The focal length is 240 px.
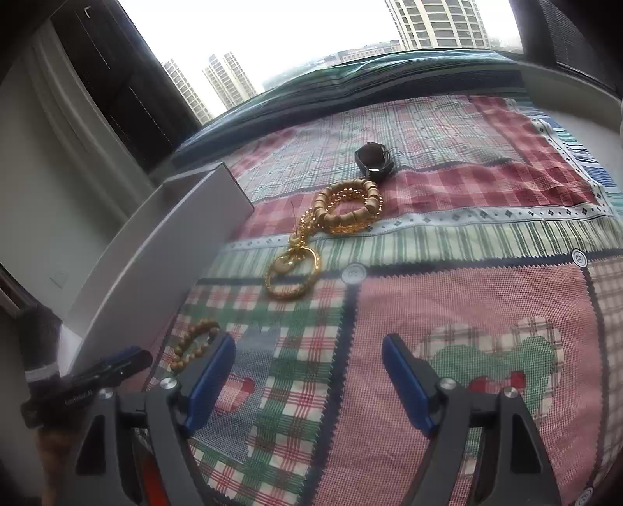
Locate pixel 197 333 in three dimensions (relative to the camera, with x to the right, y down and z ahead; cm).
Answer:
(-13.2, 7.8, 26.1)

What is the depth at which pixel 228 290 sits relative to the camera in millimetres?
284

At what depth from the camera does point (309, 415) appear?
0.156 metres

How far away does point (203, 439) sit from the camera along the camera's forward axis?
168mm

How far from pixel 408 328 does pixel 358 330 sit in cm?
4.0

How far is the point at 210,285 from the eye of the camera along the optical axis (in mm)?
304

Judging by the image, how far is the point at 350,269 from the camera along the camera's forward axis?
22.5cm

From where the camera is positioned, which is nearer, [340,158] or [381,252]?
[381,252]

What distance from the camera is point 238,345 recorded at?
225mm

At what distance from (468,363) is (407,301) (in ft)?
0.236

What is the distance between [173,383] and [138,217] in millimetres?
558

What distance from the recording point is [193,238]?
311mm

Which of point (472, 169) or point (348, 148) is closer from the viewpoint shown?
point (472, 169)

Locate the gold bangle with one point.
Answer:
(293, 274)

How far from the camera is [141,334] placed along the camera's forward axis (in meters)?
0.271

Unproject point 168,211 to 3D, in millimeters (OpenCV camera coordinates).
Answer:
(-352, -145, 522)

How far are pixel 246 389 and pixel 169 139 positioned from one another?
1123 millimetres

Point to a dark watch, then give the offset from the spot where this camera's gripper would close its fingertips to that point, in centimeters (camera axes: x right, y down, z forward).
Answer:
[373, 160], offset (8.9, -18.4, 16.4)

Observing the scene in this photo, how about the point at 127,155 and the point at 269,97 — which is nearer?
the point at 269,97
